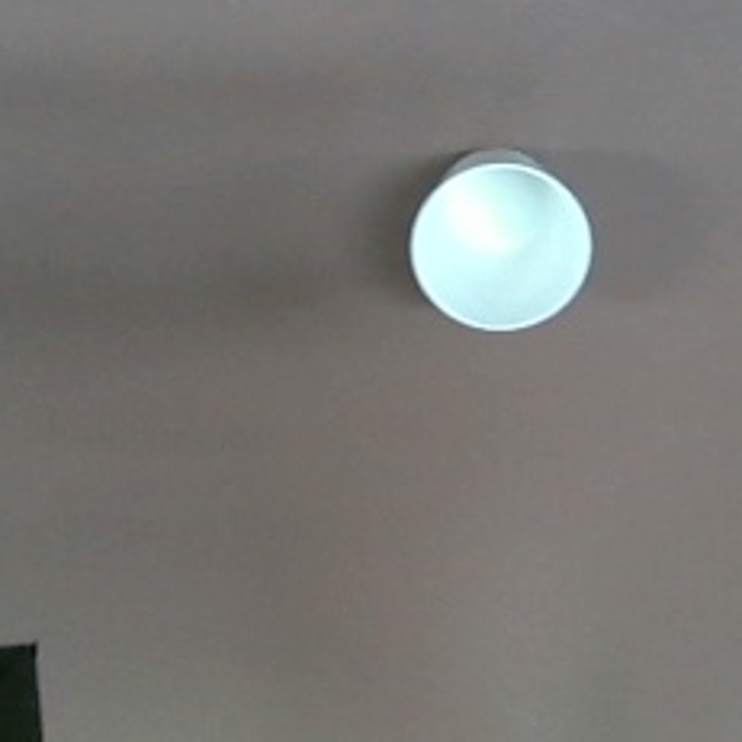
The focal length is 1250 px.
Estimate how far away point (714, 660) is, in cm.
69.1
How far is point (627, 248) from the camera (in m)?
0.631
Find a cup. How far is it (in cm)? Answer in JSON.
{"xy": [499, 236], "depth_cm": 60.1}
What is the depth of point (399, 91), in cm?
60.8
